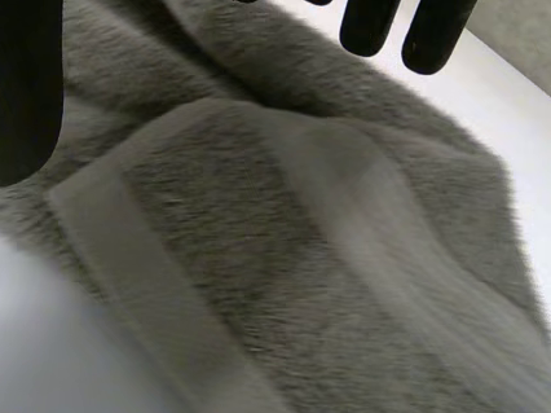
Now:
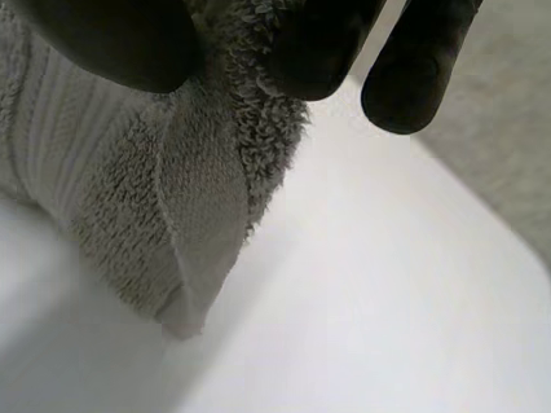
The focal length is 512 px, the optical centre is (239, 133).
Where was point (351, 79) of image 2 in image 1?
out of view
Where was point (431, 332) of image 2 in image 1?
out of view
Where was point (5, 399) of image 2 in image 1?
out of view
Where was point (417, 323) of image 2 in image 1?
out of view
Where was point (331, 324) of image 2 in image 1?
out of view
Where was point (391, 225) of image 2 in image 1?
out of view
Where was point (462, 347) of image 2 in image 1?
out of view
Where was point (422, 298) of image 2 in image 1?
out of view
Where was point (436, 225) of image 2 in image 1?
out of view
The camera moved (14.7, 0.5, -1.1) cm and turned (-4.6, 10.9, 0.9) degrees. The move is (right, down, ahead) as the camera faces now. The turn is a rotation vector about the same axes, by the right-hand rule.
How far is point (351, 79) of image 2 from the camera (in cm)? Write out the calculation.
Match in image 1: out of view, so can't triangulate
Estimated depth ≈ 70.5 cm
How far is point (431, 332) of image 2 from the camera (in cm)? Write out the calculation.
Match in image 1: out of view, so can't triangulate
Estimated depth ≈ 40.9 cm
